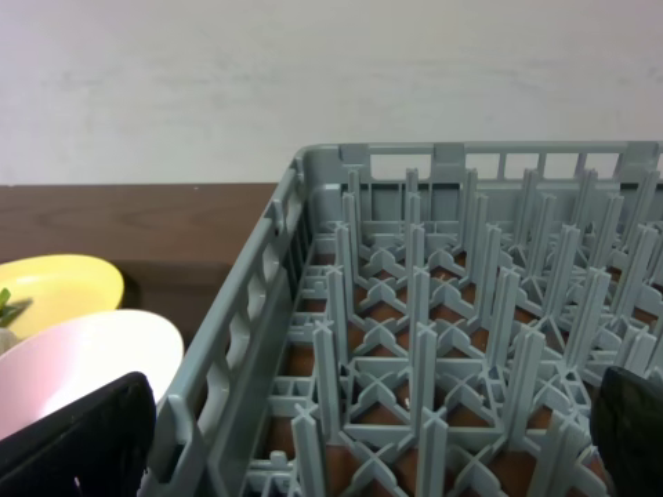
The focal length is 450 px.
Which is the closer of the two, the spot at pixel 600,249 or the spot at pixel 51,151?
The spot at pixel 600,249
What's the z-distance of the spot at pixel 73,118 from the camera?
60.4 centimeters
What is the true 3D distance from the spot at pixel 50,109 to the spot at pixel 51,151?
5.9 centimeters
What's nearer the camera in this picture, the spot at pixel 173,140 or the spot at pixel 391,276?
The spot at pixel 391,276
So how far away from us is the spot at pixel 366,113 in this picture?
55.6 centimeters
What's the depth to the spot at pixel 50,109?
60.2 centimeters
